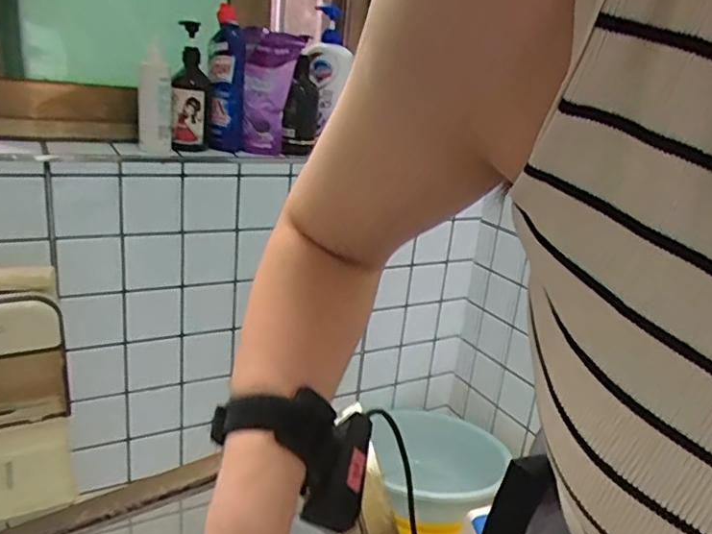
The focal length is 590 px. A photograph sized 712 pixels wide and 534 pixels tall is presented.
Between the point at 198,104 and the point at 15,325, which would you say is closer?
the point at 15,325

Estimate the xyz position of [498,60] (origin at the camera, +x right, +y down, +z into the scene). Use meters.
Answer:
(0.050, -0.072, 0.206)

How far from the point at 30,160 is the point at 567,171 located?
0.86 metres

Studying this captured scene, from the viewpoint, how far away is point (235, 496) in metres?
0.31

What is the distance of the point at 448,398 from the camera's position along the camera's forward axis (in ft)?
4.72

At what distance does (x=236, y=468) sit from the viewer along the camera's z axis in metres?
0.32

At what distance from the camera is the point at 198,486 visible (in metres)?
0.49

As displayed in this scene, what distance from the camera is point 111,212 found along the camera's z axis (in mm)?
974

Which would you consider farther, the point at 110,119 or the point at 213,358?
the point at 213,358

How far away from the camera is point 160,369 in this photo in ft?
3.48

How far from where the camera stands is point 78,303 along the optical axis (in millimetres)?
945

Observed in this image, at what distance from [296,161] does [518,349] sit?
2.009 ft

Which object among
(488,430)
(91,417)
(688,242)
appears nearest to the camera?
(688,242)

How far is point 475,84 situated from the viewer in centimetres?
21.9

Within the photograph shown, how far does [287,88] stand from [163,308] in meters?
0.44

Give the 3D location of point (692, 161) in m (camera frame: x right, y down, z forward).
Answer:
(0.096, -0.030, 0.168)

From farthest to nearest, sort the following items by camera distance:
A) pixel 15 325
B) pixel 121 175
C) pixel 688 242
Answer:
pixel 121 175, pixel 15 325, pixel 688 242

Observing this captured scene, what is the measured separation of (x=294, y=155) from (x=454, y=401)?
74.2 cm

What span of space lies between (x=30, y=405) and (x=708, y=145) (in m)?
1.00

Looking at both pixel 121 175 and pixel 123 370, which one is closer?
pixel 121 175

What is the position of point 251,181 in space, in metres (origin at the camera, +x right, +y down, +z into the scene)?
(-0.182, -0.149, 1.029)

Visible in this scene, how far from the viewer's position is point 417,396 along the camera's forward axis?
4.590ft

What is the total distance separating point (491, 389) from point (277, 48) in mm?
830
